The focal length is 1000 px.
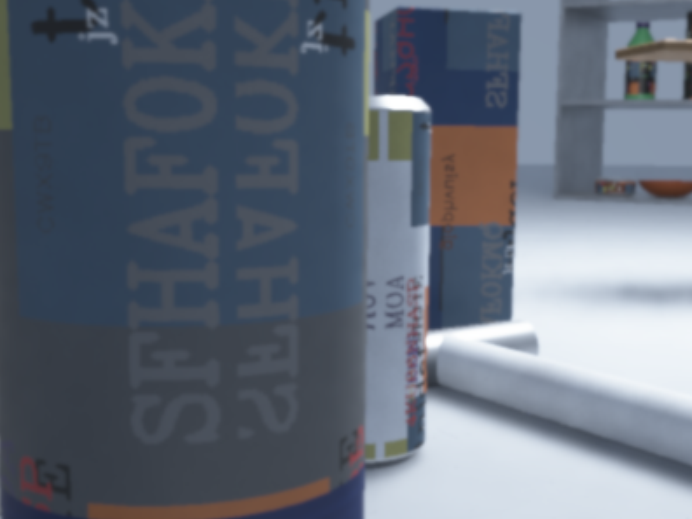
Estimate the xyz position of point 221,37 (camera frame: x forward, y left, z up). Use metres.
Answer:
(0.200, 0.024, 0.043)

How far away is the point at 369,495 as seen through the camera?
1.106ft

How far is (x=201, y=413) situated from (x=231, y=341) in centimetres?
1.6

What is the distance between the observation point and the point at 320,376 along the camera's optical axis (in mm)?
221

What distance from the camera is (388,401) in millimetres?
359

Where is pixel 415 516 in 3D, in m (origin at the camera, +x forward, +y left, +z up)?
(0.318, -0.022, -0.082)

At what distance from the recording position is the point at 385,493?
1.111 feet

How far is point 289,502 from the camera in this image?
21.8 centimetres

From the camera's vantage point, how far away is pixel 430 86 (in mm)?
548

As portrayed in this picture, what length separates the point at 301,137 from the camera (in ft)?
0.69

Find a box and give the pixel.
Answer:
[463,149]

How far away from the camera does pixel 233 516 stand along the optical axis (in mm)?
212
